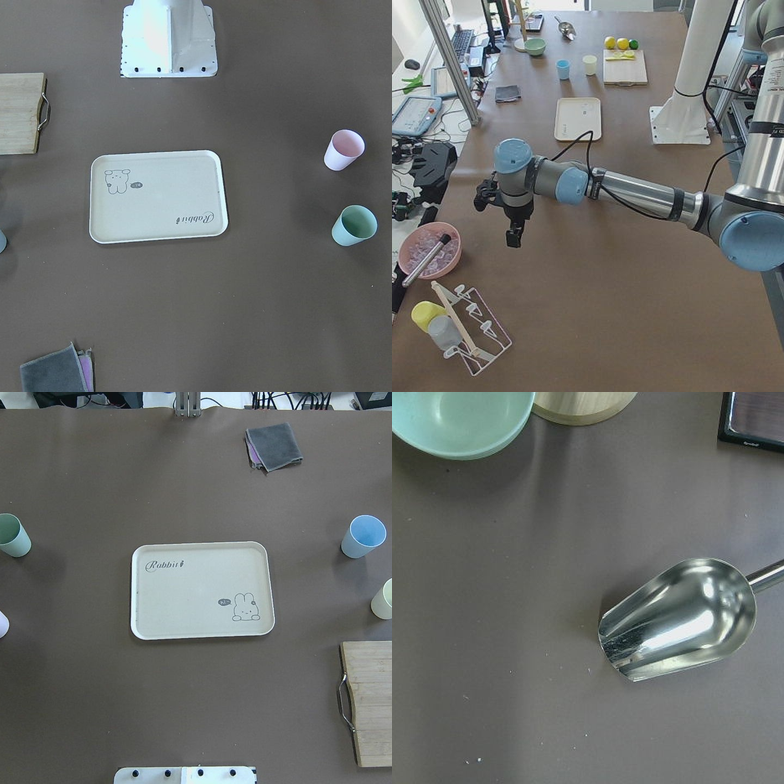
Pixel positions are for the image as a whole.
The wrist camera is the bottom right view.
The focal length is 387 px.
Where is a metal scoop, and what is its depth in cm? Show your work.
Location: (681, 619)
Opposite edges: (701, 558), (746, 638)
Size in the image = √((746 - 701)² + (638 - 558)²) = 92 px
Actual size ≈ 8.4 cm
Depth = focal length · actual size / size in the image = 387 · 8.4 / 92 = 35.3 cm
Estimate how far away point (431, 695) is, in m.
0.360
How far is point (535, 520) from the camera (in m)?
0.377
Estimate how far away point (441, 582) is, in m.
0.365
